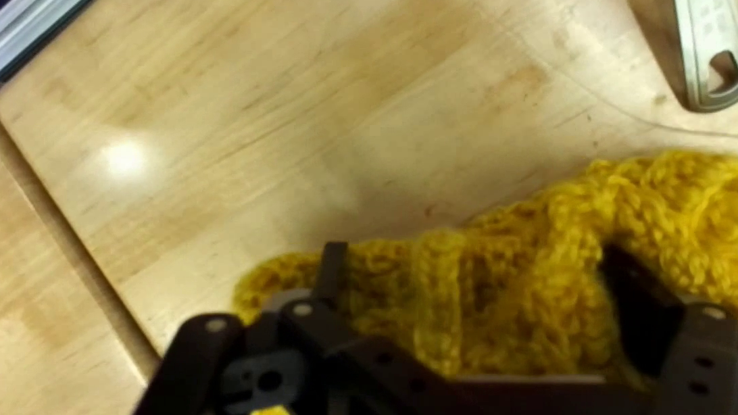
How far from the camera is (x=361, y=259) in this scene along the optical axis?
169mm

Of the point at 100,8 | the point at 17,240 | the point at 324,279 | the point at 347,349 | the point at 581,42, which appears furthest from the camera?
the point at 17,240

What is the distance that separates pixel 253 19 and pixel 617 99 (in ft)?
0.44

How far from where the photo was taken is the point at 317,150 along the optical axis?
0.19m

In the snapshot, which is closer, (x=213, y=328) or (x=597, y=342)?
(x=213, y=328)

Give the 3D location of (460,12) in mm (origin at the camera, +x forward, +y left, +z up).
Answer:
(172, -32, 67)

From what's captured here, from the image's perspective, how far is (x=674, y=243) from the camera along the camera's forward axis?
0.14m

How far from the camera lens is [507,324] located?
145 mm

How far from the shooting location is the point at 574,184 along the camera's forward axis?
0.15 meters

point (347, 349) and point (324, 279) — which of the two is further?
point (324, 279)

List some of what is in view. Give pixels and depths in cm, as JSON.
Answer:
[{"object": "metal handle", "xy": [709, 21], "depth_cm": 15.6}]

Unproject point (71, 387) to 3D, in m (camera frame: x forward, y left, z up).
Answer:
(0.233, 0.139, -0.084)

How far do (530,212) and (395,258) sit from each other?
1.89 inches

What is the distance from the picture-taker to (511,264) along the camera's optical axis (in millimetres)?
154

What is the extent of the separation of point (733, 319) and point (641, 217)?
4.3 cm

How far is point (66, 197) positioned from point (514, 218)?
188 mm

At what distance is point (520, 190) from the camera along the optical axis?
0.18 meters

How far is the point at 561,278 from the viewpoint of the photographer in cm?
14.4
